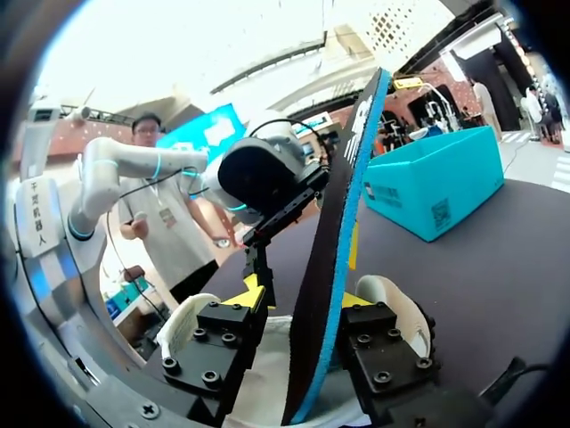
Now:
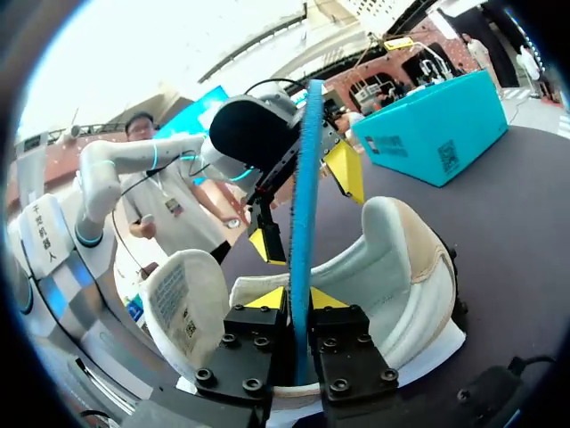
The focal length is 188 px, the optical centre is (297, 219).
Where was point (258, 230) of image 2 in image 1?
[254, 275]
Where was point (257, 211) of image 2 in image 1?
[254, 255]
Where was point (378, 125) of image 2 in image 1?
[378, 176]
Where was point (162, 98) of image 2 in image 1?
[173, 101]
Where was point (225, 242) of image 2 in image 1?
[213, 261]
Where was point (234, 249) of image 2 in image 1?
[222, 271]
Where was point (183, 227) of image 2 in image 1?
[174, 238]
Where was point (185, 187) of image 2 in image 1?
[181, 199]
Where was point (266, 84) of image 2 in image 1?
[278, 124]
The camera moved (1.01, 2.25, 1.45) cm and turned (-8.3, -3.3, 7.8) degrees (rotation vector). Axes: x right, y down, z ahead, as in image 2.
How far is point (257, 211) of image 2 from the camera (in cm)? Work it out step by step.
Match in image 1: (254, 255)
Lens distortion: small
Corrected for the turn = (254, 255) rotated by (8.3, 3.3, -7.8) degrees = (269, 232)
Shift in y = 232 - 211 = 21 px
Pixels from centre = 232 - 219 = 13 px
Depth = (focal length × move down - pixels from centre × move ahead) / shift = (188 × 2.25 - 13 × 1.45) / 21 = (423 - 18.85) / 21 = 404.15 / 21 = 19.2 cm
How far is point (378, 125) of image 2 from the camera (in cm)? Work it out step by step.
Match in image 1: (378, 176)
Lens distortion: too large to triangulate
Depth ≈ 33.7 cm
